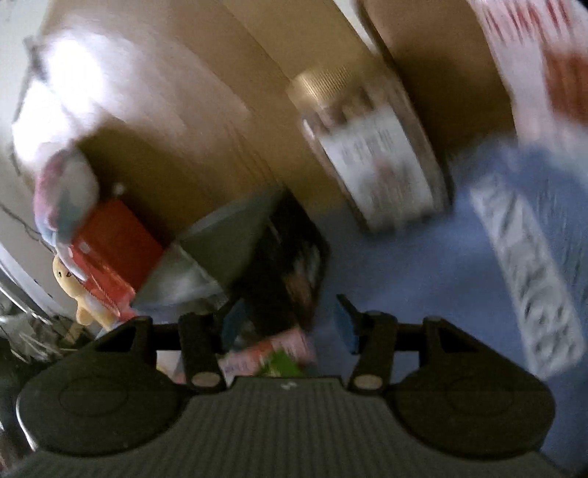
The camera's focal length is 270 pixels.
Depth comparison of the spot at pixel (175,27) and the spot at pixel (60,175): the farther is the spot at pixel (60,175).
In camera coordinates, the spot at pixel (203,68) has a depth of 25.4 cm.
From the camera's viewpoint, the farther of the spot at pixel (364,387) and the spot at pixel (125,104) is the spot at pixel (125,104).
Measured from the camera, the spot at pixel (138,86) is 27.4 cm away.
The distance from the spot at pixel (364,387) to the spot at pixel (156,268) is 33.4 cm.
